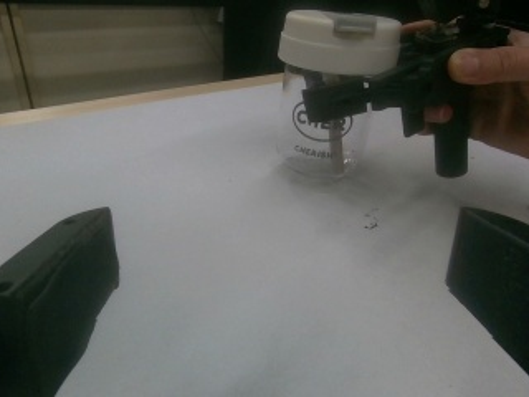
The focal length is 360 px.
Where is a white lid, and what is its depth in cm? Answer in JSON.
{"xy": [333, 43], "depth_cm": 21.8}
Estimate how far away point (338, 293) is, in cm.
19.1
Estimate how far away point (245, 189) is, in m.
0.27
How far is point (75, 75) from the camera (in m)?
1.41
